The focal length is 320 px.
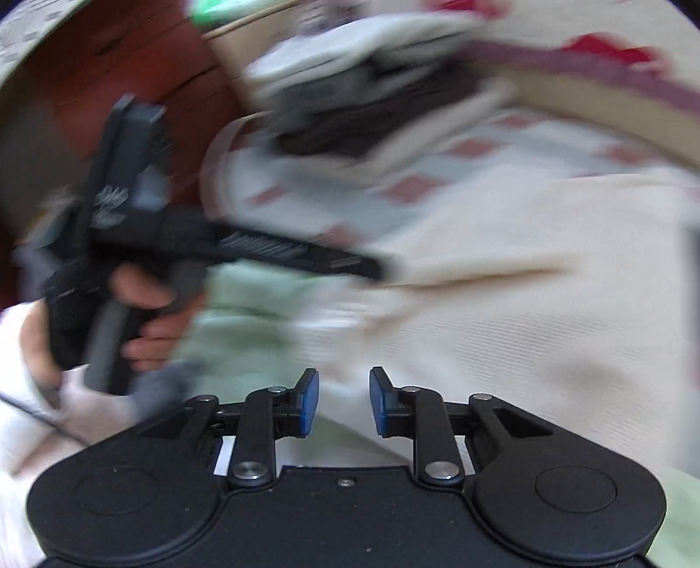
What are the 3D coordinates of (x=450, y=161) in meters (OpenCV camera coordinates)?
(0.147, -0.200, 0.406)

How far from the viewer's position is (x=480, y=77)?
18.53 inches

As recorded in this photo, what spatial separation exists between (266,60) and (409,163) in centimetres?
30.2

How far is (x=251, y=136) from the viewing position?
2.050 feet

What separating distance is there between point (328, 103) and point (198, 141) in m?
0.372

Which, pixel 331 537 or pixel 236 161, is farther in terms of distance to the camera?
pixel 236 161

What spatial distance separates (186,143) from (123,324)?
58.9cm

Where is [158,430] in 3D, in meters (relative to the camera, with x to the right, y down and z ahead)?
(-0.049, 0.033, 0.069)

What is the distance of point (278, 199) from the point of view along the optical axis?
51.3 cm

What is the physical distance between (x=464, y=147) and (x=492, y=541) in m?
0.493

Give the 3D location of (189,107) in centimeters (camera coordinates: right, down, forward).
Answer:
(-33.3, -41.4, 53.3)

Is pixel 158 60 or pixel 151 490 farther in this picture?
pixel 158 60

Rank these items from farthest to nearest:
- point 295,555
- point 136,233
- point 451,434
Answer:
point 136,233, point 451,434, point 295,555

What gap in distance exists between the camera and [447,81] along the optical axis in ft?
1.410

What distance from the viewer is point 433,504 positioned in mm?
48

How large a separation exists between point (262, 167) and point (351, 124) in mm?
332

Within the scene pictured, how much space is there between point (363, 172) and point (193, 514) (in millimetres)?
458

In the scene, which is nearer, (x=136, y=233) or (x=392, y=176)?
(x=136, y=233)

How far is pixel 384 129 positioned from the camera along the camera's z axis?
416mm

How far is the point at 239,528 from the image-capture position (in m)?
0.041

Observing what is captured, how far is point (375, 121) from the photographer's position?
0.391 m

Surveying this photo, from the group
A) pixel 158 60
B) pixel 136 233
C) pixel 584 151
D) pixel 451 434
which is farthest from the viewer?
pixel 158 60

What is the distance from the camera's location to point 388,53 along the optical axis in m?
0.357
